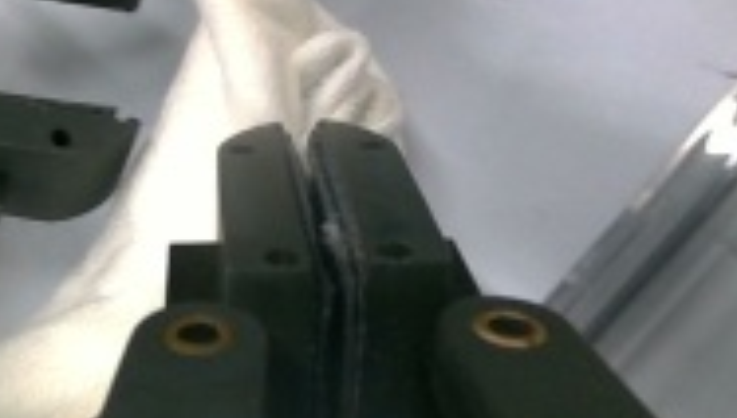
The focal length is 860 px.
Q: How far does the camera sit from the surface at 376,376? [cm] Leave out the unit.
A: 7.8
Q: How far does the camera sit from the surface at 258,49? [cm] Leave out the unit.
A: 9.6
Q: How far does the camera sit from the surface at 518,368? [cm] Leave out the unit.
A: 6.7
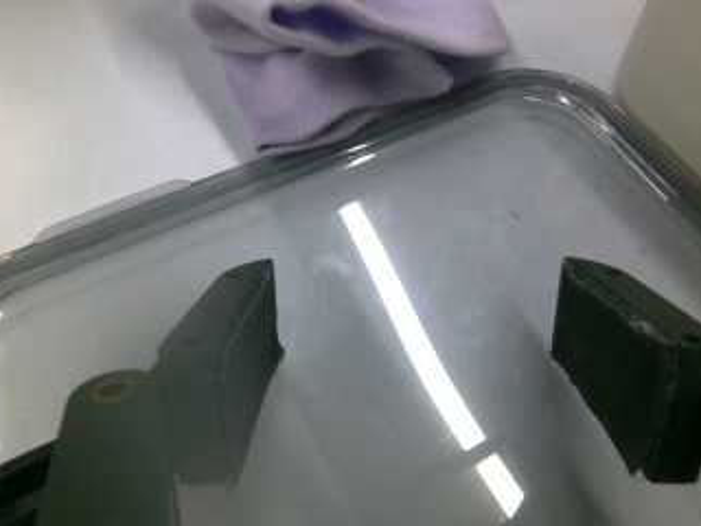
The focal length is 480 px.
Q: How far does the camera sit from the surface at 476,389? [cm] Leave out the unit.
A: 10.7
Q: How far does the camera sit from the surface at 237,334? [cm] Leave out the unit.
A: 7.2
Q: How far does the camera sit from the surface at 167,380? [cm] Leave out the unit.
A: 6.3
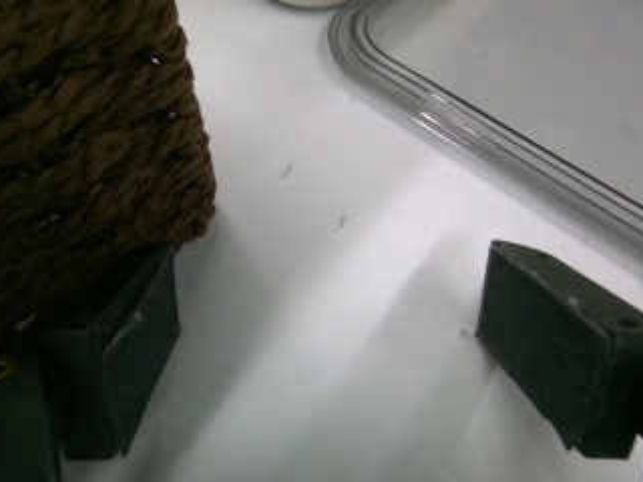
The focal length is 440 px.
Q: How far does the camera sit from the surface at 547,434? [cm] Leave out the unit.
A: 9.4
Q: How far does the camera sit from the surface at 400,448? [cm] Leave out the unit.
A: 9.0
Q: How far does the camera sit from the surface at 169,440? [cm] Leave out the unit.
A: 8.6
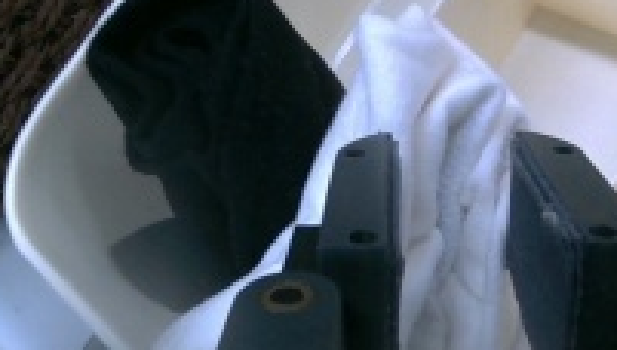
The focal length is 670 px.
Q: How far does the camera sit from the surface at 431,1? [cm] Leave out the unit.
A: 21.4
Q: How far does the camera sit from the surface at 234,173? [cm] Leave out the unit.
A: 13.8
Q: How far does the camera sit from the surface at 317,93? [cm] Leave out the unit.
A: 14.0
